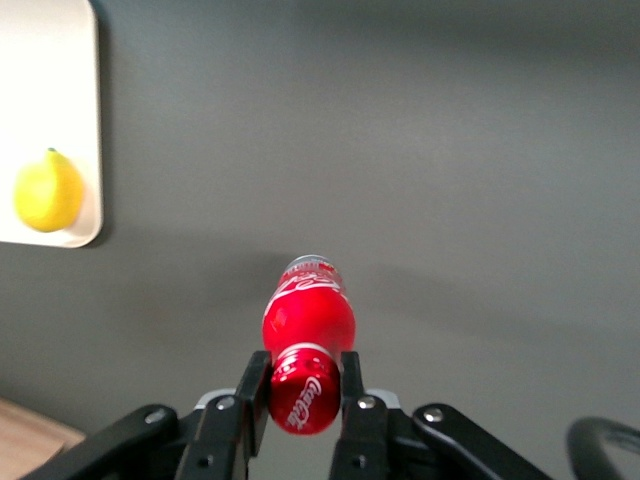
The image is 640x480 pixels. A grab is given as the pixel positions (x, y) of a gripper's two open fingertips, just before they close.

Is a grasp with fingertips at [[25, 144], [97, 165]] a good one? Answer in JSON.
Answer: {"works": false, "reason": "slips"}

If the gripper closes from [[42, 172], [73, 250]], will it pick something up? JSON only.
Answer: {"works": false, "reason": "finger_hits_object"}

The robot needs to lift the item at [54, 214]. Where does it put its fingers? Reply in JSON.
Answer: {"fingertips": [[29, 157], [82, 230]]}

